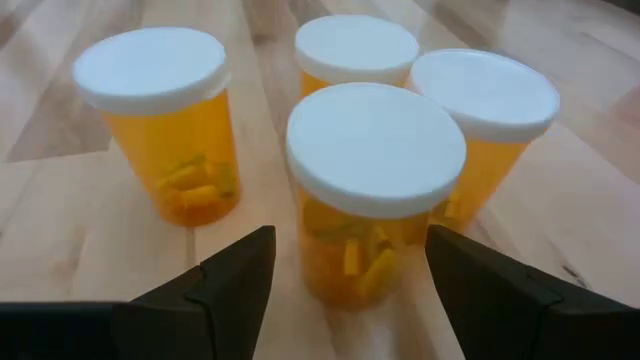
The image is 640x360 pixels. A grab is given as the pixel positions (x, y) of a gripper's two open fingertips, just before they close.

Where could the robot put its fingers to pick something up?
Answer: [[78, 158], [261, 111]]

